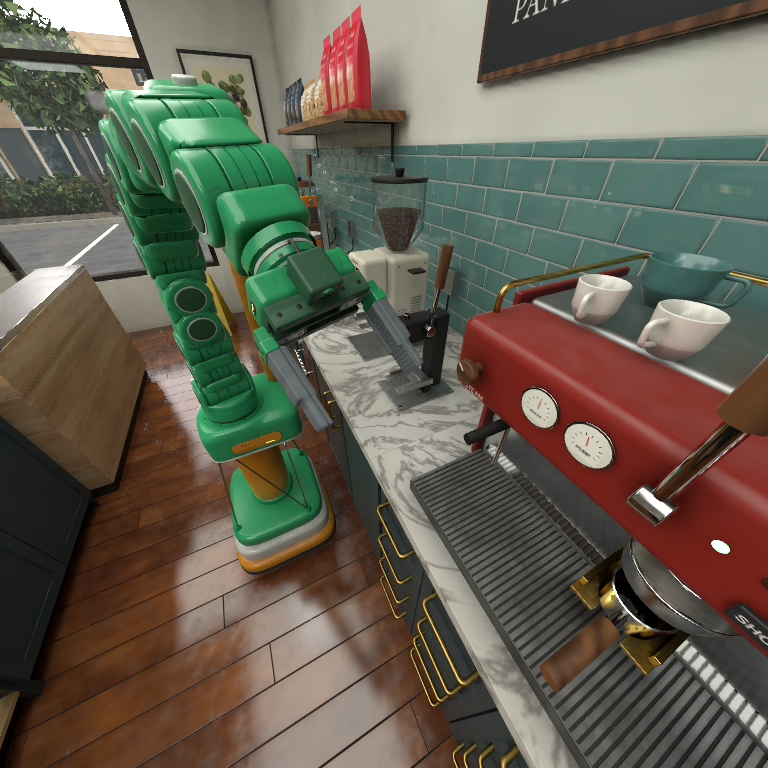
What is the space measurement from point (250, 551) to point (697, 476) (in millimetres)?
1434

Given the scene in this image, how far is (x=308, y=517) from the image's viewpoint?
1272mm

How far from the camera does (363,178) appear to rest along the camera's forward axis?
1.685 metres

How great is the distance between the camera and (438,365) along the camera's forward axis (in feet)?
3.058

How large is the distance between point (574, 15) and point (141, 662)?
234.1cm

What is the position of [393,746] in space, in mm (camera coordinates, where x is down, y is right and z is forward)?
(1202, 32, 957)

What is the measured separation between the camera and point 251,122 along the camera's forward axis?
8.697 feet

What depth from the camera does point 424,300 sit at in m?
1.091

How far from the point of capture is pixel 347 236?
7.152 feet

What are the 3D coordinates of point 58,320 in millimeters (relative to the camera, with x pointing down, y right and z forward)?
(-348, -1784, 1582)

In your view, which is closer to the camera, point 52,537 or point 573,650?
point 573,650

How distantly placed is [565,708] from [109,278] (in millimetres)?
4151

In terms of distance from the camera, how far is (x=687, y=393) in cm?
29.6

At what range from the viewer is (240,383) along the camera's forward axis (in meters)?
0.896

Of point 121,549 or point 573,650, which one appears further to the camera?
point 121,549

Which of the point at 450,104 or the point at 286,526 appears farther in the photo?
the point at 286,526

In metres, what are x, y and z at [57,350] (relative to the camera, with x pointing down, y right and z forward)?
(-0.175, -1.709, 1.510)

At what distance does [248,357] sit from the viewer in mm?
2769

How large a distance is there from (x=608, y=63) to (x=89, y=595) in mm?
2495

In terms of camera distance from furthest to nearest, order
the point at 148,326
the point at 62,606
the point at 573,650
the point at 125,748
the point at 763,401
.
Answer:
the point at 148,326, the point at 62,606, the point at 125,748, the point at 573,650, the point at 763,401

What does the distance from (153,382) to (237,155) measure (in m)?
2.919

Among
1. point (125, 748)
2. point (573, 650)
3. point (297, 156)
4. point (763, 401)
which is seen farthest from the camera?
point (297, 156)

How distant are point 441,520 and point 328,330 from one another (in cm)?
96.3
